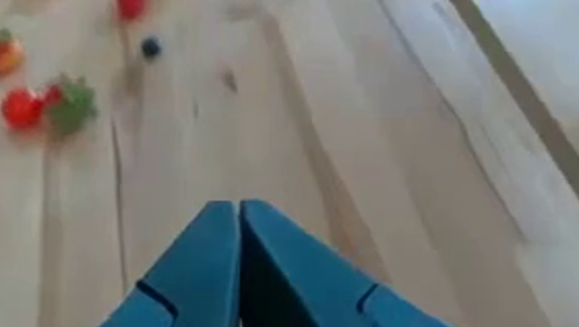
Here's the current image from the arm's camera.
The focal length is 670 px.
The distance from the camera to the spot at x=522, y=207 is 43 centimeters.
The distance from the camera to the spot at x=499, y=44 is 29 centimeters.
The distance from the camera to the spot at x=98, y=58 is 46 centimeters.
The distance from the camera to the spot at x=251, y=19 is 51 centimeters.
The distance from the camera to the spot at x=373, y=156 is 44 centimeters.
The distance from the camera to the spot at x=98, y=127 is 42 centimeters.
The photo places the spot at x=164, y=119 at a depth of 43 centimeters.
